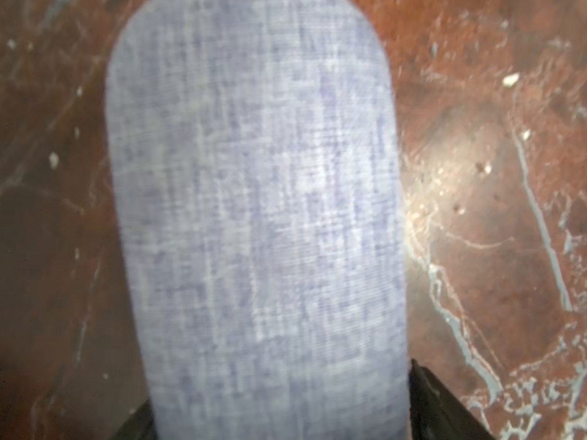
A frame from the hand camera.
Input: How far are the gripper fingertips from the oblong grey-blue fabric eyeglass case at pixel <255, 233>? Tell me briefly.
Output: Roughly 6.4 cm.
